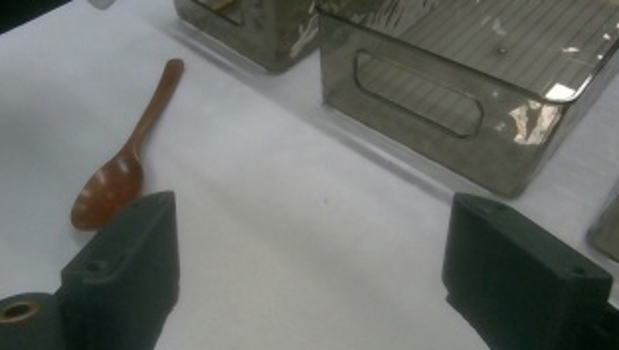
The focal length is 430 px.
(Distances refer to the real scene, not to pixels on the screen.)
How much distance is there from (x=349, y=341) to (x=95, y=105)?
274mm

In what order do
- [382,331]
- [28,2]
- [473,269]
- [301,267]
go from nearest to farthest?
[473,269], [382,331], [301,267], [28,2]

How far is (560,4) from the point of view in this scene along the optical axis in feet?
1.27

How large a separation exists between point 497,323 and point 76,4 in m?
0.51

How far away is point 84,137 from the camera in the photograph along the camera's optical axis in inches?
12.62

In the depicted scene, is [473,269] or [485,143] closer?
[473,269]

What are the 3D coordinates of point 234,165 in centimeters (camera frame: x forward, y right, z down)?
(29.4, -5.2, -0.7)

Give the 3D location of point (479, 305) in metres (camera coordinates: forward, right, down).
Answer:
(0.091, 0.035, 0.027)

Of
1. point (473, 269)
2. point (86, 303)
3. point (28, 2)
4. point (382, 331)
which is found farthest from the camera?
point (28, 2)

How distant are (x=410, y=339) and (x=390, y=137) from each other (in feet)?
0.45

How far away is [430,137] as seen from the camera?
10.75 inches

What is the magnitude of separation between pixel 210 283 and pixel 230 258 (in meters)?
0.02

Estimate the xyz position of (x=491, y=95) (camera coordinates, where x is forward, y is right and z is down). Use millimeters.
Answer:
(223, 89, -39)

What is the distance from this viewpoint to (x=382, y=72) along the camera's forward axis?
0.868 feet

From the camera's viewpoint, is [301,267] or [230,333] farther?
[301,267]

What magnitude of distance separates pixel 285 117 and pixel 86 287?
26.7 centimetres

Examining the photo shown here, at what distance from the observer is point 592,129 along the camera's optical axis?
297 mm

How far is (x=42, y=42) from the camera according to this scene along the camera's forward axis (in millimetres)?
407

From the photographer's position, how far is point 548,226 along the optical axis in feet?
0.82

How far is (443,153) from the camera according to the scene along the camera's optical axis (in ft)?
0.90

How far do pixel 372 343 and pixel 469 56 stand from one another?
0.790ft

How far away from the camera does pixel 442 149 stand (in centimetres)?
27.2
